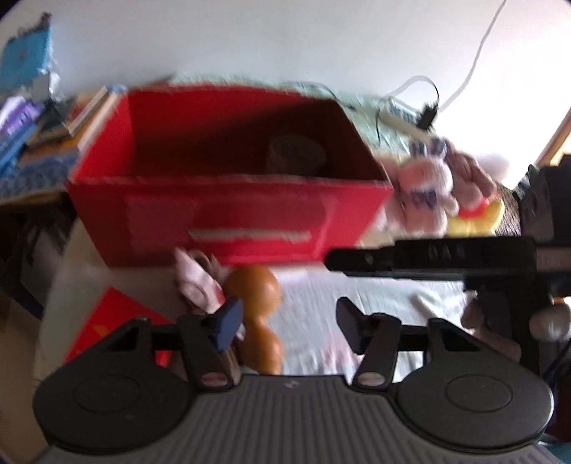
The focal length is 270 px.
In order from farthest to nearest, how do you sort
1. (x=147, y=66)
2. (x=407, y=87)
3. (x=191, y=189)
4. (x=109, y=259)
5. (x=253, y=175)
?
1. (x=407, y=87)
2. (x=147, y=66)
3. (x=253, y=175)
4. (x=109, y=259)
5. (x=191, y=189)

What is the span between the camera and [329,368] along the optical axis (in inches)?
9.67

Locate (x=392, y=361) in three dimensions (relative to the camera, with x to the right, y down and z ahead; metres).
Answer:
(0.028, 0.036, 0.066)

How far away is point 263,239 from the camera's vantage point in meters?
0.26

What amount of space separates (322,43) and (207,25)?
0.31 metres

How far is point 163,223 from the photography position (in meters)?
0.21

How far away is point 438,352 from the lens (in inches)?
2.68

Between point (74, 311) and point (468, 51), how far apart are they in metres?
1.12

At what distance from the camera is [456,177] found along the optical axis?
1.243 feet

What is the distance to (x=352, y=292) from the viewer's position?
0.31m

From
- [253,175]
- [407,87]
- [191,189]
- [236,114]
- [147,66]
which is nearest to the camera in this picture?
[191,189]

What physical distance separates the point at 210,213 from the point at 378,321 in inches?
6.46

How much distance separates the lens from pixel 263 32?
53.9 cm

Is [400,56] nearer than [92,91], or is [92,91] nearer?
[92,91]

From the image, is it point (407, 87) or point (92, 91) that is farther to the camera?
point (407, 87)

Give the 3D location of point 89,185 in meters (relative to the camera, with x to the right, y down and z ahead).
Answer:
(-0.158, -0.039, 0.159)

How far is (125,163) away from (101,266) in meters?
0.14

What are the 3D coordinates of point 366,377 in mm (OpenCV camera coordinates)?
(19, 37, 60)

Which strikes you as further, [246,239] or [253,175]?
[253,175]

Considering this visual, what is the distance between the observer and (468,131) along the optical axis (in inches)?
32.24

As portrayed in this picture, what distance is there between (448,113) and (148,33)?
0.99 metres

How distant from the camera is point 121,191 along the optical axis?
173mm

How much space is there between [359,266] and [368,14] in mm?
723
